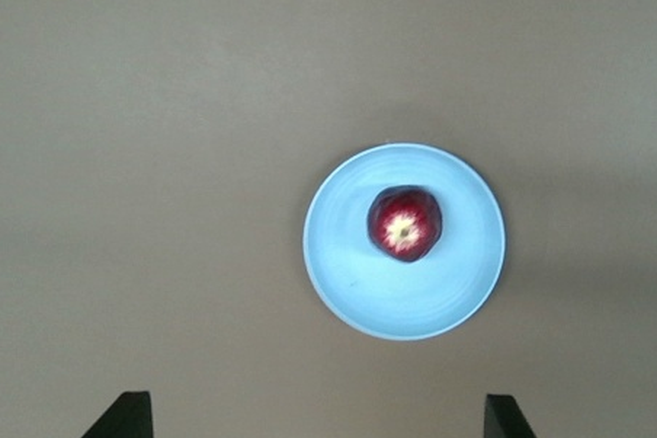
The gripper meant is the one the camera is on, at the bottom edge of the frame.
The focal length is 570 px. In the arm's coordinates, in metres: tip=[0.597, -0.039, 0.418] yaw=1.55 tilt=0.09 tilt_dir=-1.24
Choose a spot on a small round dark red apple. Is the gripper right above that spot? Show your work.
Small round dark red apple: at (404, 219)
Where the gripper would land: (376, 237)
Offset right in the image ~ 0.026 m
Offset up in the image ~ 0.018 m
Image right, in the arm's axes = (cos(yaw), sin(yaw)) = (cos(1.55), sin(1.55)) = (0.021, 1.000)
Image up, in the arm's axes = (-sin(yaw), cos(yaw)) = (-1.000, 0.021)
Move = offset right * image right + offset up * image up = 0.026 * (0.021, 1.000) + 0.018 * (-1.000, 0.021) = (-0.017, 0.026) m
New position = tip + move = (0.597, -0.039) + (-0.017, 0.026) = (0.580, -0.013) m
Distance to move = sqrt((-0.017)**2 + 0.026**2) = 0.031 m
Lined up (within 0.02 m)? 0.031 >= 0.02, so no
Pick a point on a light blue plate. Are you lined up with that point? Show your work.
Light blue plate: at (393, 299)
Where the gripper would land: (376, 237)
Offset right in the image ~ 0.013 m
Offset up in the image ~ -0.078 m
Image right, in the arm's axes = (cos(yaw), sin(yaw)) = (cos(1.55), sin(1.55)) = (0.021, 1.000)
Image up, in the arm's axes = (-sin(yaw), cos(yaw)) = (-1.000, 0.021)
Move = offset right * image right + offset up * image up = 0.013 * (0.021, 1.000) + (-0.078) * (-1.000, 0.021) = (0.078, 0.011) m
New position = tip + move = (0.597, -0.039) + (0.078, 0.011) = (0.675, -0.028) m
Distance to move = sqrt(0.078**2 + 0.011**2) = 0.079 m
Lined up (within 0.02 m)? 0.079 >= 0.02, so no
